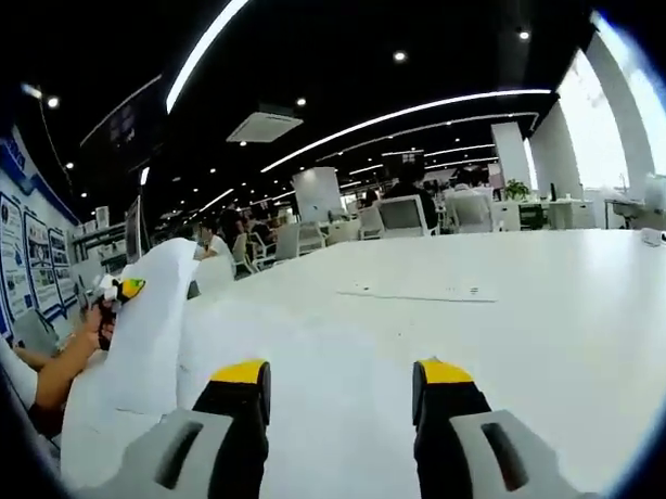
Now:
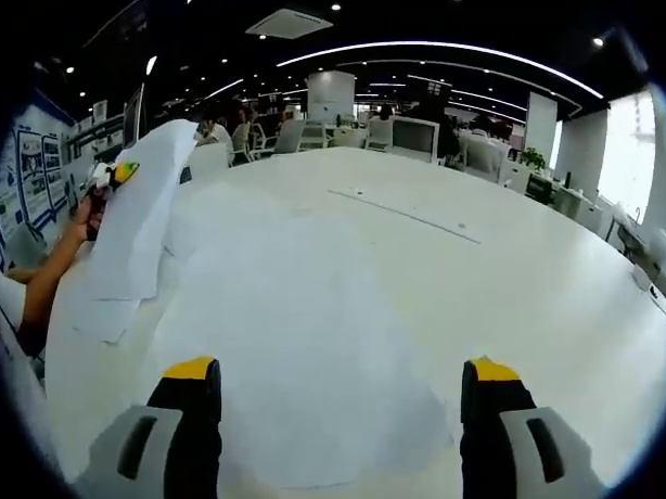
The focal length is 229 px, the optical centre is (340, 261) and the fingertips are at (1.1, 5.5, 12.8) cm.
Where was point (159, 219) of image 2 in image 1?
[172, 334]
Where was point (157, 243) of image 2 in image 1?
[173, 358]
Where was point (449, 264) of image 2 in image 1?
[472, 334]
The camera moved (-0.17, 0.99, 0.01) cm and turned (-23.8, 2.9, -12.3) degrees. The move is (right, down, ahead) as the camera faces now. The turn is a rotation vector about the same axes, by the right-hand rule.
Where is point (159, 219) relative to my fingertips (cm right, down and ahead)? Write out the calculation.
Match in image 1: (172, 334)
Lens distortion: too large to triangulate
Depth ≈ 20.0 cm
Right of the camera ≈ -20.9 cm
Down from the camera ≈ -4.8 cm
Offset = (right, down, depth) − fingertips = (-20.9, -4.8, 20.0) − (1.1, 5.5, 12.8) = (-22.0, -10.3, 7.2) cm
Between the fingers? no
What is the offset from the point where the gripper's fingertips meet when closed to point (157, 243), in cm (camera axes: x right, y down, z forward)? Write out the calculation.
Match in image 1: (173, 358)
Lens distortion: too large to triangulate
Depth ≈ 19.2 cm
Right of the camera ≈ -20.2 cm
Down from the camera ≈ -2.0 cm
Offset = (right, down, depth) − fingertips = (-20.2, -2.0, 19.2) − (1.1, 5.5, 12.8) = (-21.3, -7.5, 6.4) cm
Between the fingers? no
